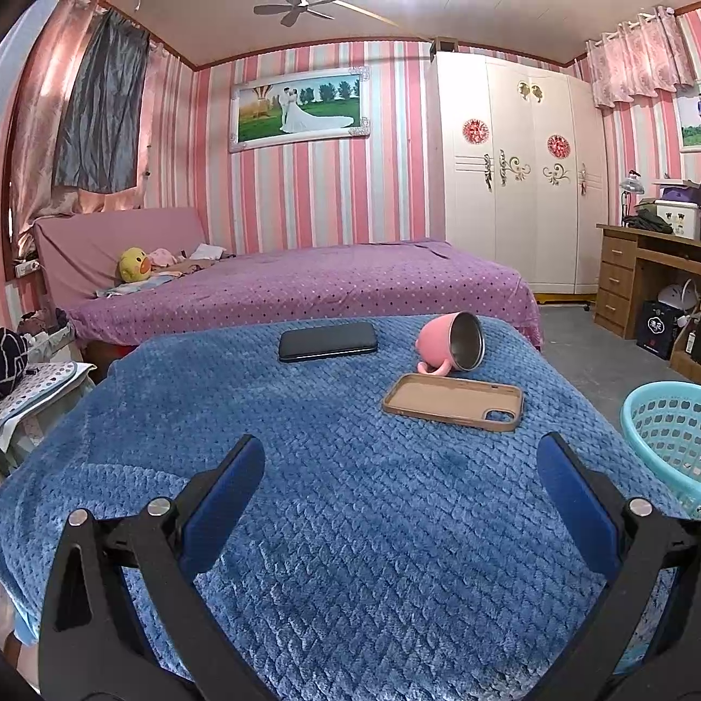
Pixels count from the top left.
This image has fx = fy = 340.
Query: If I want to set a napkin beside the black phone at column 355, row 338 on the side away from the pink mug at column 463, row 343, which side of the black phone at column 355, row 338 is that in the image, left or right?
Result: left
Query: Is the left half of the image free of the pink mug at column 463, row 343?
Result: yes
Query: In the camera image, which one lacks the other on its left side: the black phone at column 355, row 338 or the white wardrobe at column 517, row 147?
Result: the black phone
